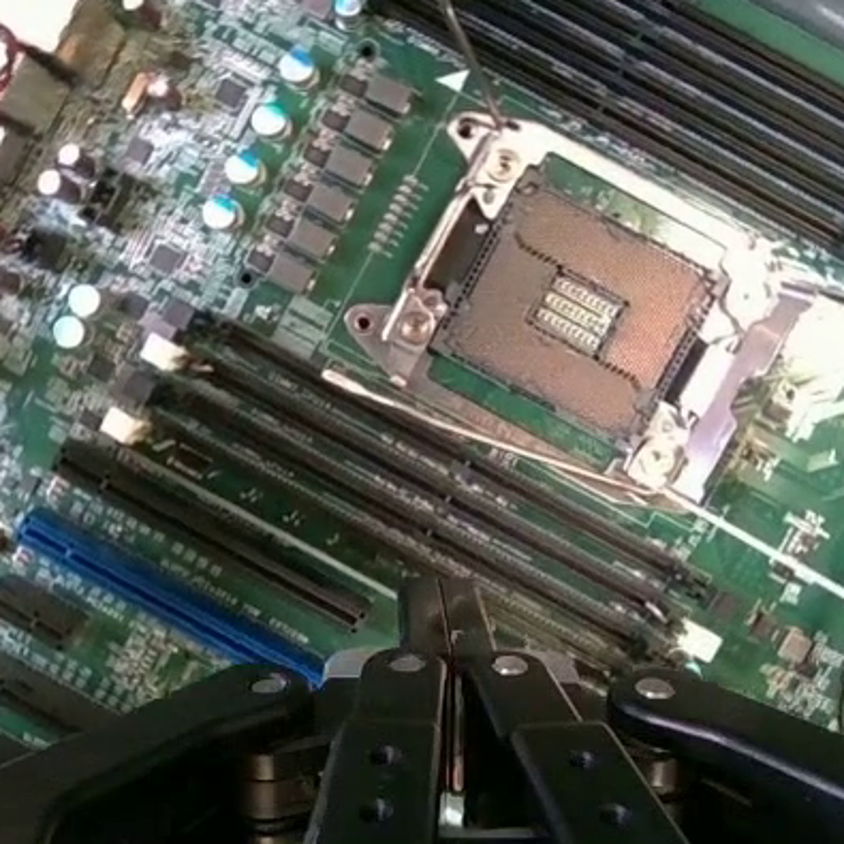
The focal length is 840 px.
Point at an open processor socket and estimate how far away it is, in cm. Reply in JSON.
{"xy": [577, 293], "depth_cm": 21.7}
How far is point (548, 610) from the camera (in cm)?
21.8
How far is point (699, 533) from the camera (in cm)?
21.9
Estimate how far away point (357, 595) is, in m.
0.221
